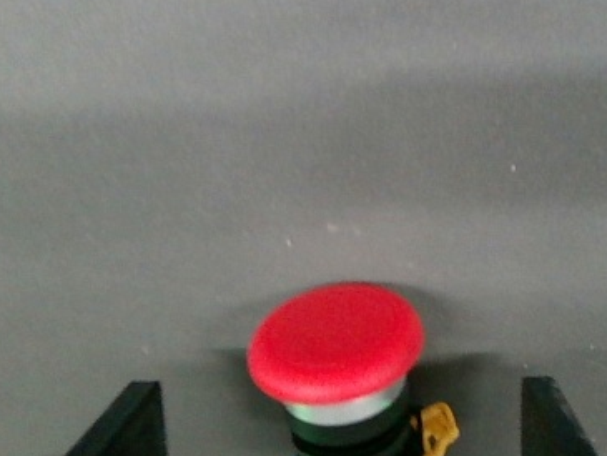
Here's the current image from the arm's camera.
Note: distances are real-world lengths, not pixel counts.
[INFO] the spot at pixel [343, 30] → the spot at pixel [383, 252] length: 54 millimeters
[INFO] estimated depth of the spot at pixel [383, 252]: 157 millimeters
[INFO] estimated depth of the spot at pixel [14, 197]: 168 millimeters
